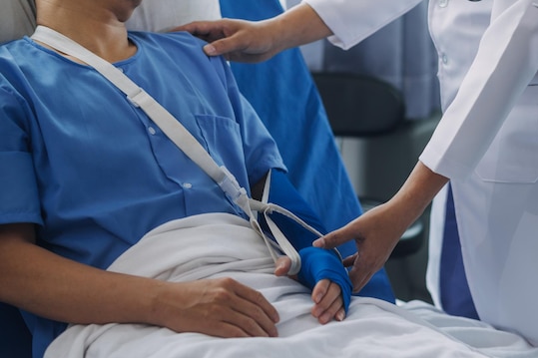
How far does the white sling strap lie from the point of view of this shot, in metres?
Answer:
1.95 m
